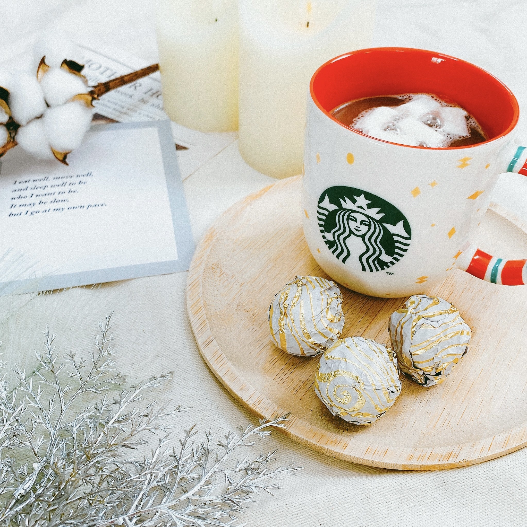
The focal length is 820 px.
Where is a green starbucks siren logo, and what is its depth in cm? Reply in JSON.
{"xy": [362, 228], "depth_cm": 33.1}
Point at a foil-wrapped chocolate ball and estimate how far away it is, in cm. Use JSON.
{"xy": [428, 339], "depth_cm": 32.1}
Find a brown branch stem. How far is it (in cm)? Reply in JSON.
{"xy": [122, 80], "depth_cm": 47.8}
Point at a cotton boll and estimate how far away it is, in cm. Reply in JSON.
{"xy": [26, 98], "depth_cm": 41.6}
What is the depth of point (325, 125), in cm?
32.1
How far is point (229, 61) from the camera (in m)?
0.46
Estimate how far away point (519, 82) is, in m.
0.55
